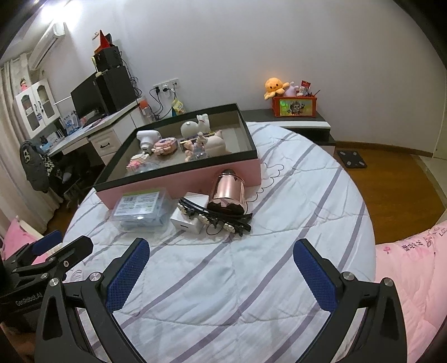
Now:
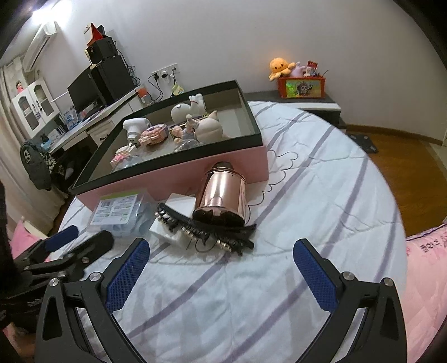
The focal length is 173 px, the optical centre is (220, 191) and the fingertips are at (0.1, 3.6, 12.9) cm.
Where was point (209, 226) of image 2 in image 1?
[218, 213]
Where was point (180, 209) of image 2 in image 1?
[197, 202]
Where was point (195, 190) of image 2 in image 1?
[204, 190]
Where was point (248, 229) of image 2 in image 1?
[247, 216]
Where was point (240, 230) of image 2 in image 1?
[241, 217]
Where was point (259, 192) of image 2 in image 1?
[254, 193]
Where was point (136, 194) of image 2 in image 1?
[157, 191]
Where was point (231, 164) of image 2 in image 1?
[234, 171]
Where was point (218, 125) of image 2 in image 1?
[223, 142]
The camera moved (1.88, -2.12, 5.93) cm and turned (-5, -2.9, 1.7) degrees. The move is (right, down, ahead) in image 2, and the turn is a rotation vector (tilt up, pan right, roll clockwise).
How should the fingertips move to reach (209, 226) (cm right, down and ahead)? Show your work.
Same point in image 1: (218, 213)
Lens distortion: small
Without the rotation = (218, 213) rotated by (5, 2.9, -1.7) degrees = (227, 198)
Parallax in y = 198 - 226 = -28 px
Pixels from centre = 198 - 191 = 7 px
Depth = (focal length * move down - pixels from centre * move ahead) / parallax = (173 * (-2.12) - 7 * 5.93) / (-28) = (-366.76 - 41.51) / (-28) = -408.27 / (-28) = 14.6 cm
Right of the camera = (x - centre x) * depth / focal length = (209 - 220) * 14.6 / 173 = -0.9 cm
Down from the camera = (y - centre y) * depth / focal length = (226 - 191) * 14.6 / 173 = 3.0 cm
From the fingertips = (right, down, depth) - fingertips = (-0.9, 3.0, 14.6) - (0.1, 3.6, 12.9) = (-1.0, -0.6, 1.7) cm
Would closing now pinch that exact spot? no
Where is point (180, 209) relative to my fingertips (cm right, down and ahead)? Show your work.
Same point in image 1: (197, 202)
Lens distortion: small
Without the rotation = (197, 202) rotated by (5, 2.9, -1.7) degrees = (206, 187)
Parallax in x = 206 - 180 = 26 px
Pixels from centre = 206 - 220 = -14 px
Depth = (focal length * move right - pixels from centre * move ahead) / parallax = (173 * 1.88 - (-14) * 5.93) / 26 = (325.24 - (-83.02)) / 26 = 408.26 / 26 = 15.7 cm
Right of the camera = (x - centre x) * depth / focal length = (180 - 220) * 15.7 / 173 = -3.6 cm
Down from the camera = (y - centre y) * depth / focal length = (209 - 191) * 15.7 / 173 = 1.6 cm
From the fingertips = (right, down, depth) - fingertips = (-3.6, 1.6, 15.7) - (0.1, 3.6, 12.9) = (-3.7, -2.0, 2.8) cm
Would closing now pinch that exact spot? no
